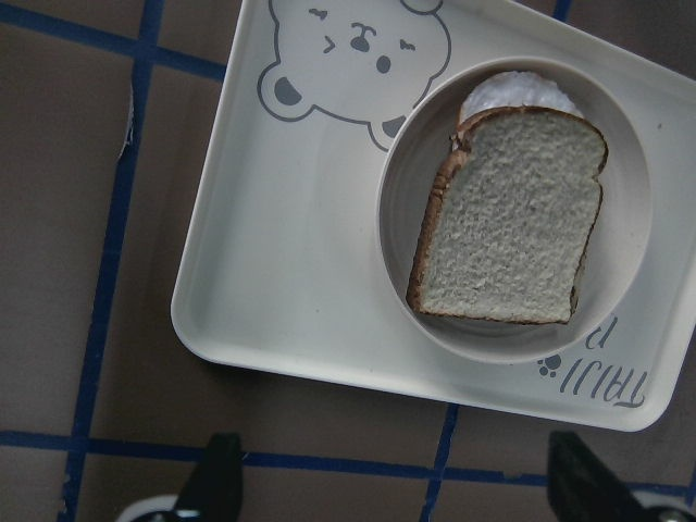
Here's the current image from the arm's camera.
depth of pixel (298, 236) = 33.3cm
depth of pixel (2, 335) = 30.5cm
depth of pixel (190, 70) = 30.3cm
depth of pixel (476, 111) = 29.5cm
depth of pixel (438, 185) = 30.1cm
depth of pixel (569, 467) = 13.1cm
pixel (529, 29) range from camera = 33.6cm
